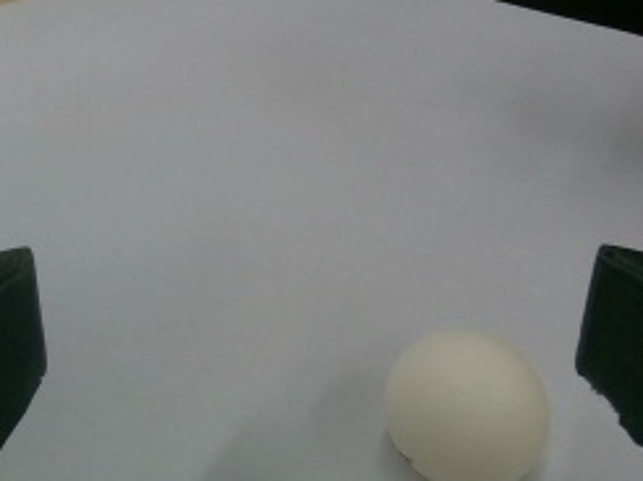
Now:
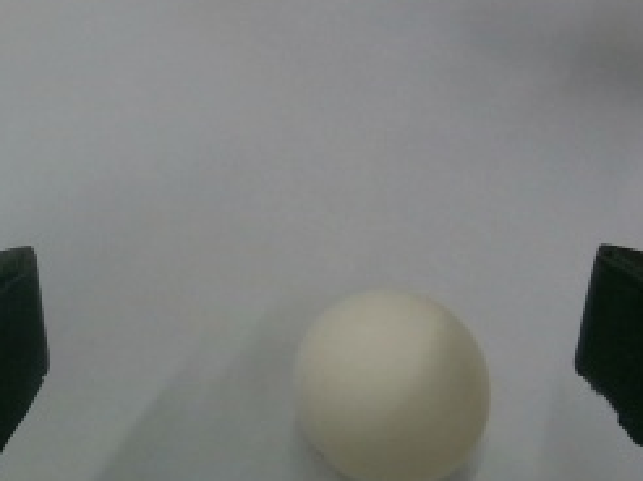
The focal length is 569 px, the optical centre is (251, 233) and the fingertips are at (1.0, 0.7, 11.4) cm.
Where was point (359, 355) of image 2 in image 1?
[441, 377]
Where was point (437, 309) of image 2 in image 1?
[504, 345]
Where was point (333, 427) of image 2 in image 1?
[420, 435]
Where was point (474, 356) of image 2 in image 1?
[535, 383]
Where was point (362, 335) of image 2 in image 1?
[441, 362]
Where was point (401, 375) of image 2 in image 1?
[476, 393]
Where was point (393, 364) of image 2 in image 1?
[470, 384]
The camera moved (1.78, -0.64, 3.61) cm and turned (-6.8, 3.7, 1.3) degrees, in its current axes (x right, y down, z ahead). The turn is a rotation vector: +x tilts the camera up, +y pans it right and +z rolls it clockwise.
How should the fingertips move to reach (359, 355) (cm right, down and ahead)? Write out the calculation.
In image 1: (441, 377)
Lens distortion: small
Corrected for the turn = (441, 377) rotated by (6.8, -3.7, -1.3) degrees = (400, 301)
Shift in y = 301 − 355 = -54 px
Pixels from centre = 301 − 233 = 68 px
Depth = (focal length × move down − pixels from centre × move ahead) ÷ shift = (569 × (-0.64) − 68 × 3.61) ÷ (-54) = (-364.16 − 245.48) ÷ (-54) = -609.64 ÷ (-54) = 11.3 cm
Right of the camera = (x − centre x) × depth ÷ focal length = (359 − 251) × 11.3 ÷ 569 = 2.1 cm
Down from the camera = (y − centre y) × depth ÷ focal length = (355 − 233) × 11.3 ÷ 569 = 2.4 cm
Offset = (right, down, depth) − fingertips = (2.1, 2.4, 11.3) − (1.0, 0.7, 11.4) = (1.1, 1.7, -0.1) cm
If I closed now, would that point be between the fingertips? maybe
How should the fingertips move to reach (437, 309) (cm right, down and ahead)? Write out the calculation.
In image 1: (504, 345)
Lens distortion: small
Corrected for the turn = (504, 345) rotated by (6.8, -3.7, -1.3) degrees = (459, 269)
Shift in y = 269 − 309 = -40 px
Pixels from centre = 269 − 233 = 36 px
Depth = (focal length × move down − pixels from centre × move ahead) ÷ shift = (569 × (-0.64) − 36 × 3.61) ÷ (-40) = (-364.16 − 129.96) ÷ (-40) = -494.12 ÷ (-40) = 12.4 cm
Right of the camera = (x − centre x) × depth ÷ focal length = (437 − 251) × 12.4 ÷ 569 = 4.1 cm
Down from the camera = (y − centre y) × depth ÷ focal length = (309 − 233) × 12.4 ÷ 569 = 1.7 cm
Offset = (right, down, depth) − fingertips = (4.1, 1.7, 12.4) − (1.0, 0.7, 11.4) = (3.1, 1.0, 1.0) cm
If I closed now, would that point be between the fingertips? maybe
